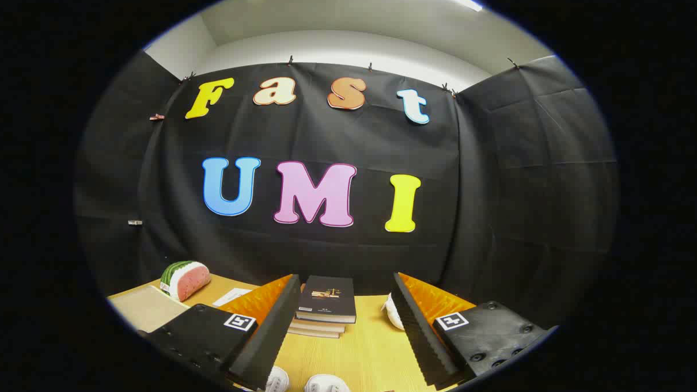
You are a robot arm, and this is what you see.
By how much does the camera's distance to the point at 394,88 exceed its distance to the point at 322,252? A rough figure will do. Looks like 125 millimeters.
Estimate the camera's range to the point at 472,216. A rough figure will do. 863 millimeters or so.
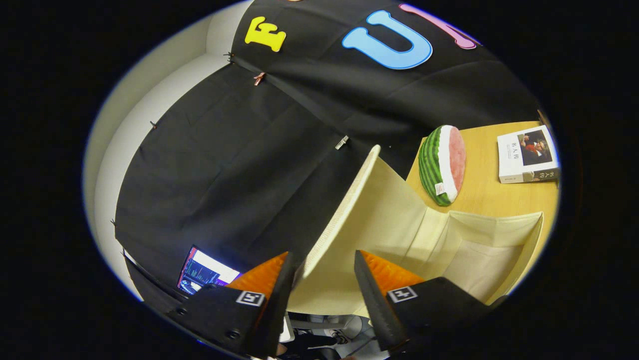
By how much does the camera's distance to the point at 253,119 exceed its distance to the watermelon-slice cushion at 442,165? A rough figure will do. Looks like 469 millimeters.
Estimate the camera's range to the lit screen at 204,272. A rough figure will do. 532 millimeters or so.
